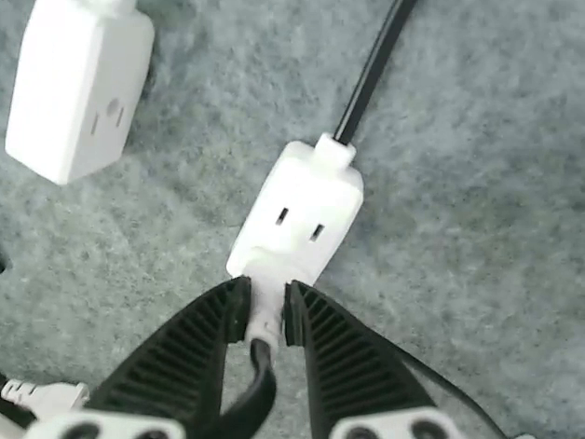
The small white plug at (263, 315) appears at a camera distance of 0.124 m.
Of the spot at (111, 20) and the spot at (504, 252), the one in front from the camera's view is the spot at (111, 20).
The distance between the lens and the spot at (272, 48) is 0.122 m.
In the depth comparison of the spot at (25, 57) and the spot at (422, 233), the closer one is the spot at (25, 57).
